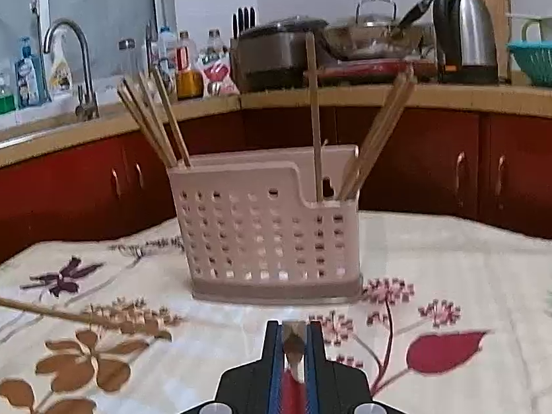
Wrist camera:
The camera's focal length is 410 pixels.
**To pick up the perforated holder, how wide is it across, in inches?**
7.1in

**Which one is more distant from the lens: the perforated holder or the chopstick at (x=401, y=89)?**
The perforated holder

